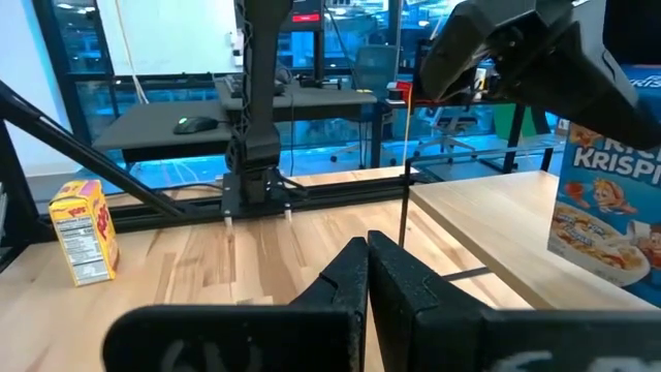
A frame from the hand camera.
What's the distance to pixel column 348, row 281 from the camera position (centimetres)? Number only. 6.9
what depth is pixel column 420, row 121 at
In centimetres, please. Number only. 337.7
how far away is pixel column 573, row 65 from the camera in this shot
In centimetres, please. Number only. 16.1
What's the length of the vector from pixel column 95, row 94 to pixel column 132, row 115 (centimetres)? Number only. 217.2
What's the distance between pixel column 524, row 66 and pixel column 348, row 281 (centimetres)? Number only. 15.5
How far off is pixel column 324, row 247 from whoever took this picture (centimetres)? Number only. 53.6
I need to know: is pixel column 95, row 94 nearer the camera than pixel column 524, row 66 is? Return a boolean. false
